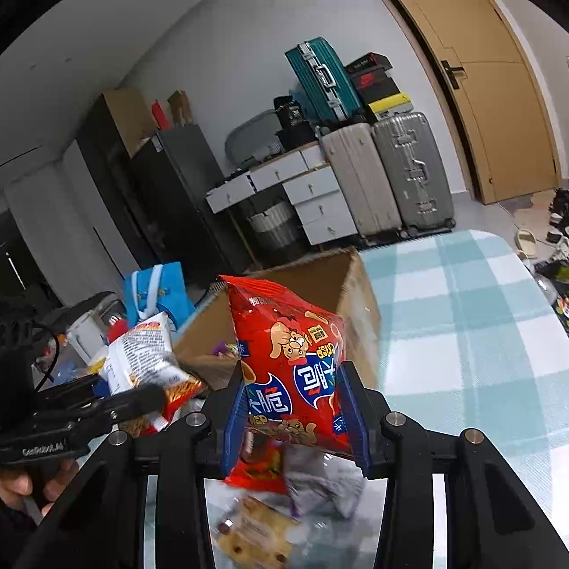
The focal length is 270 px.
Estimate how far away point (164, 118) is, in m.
1.839
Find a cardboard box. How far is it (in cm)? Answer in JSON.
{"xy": [331, 279], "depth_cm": 32.9}
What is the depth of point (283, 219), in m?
2.057
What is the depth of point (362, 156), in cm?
151.3
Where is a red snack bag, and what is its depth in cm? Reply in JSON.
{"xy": [290, 342], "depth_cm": 9.7}
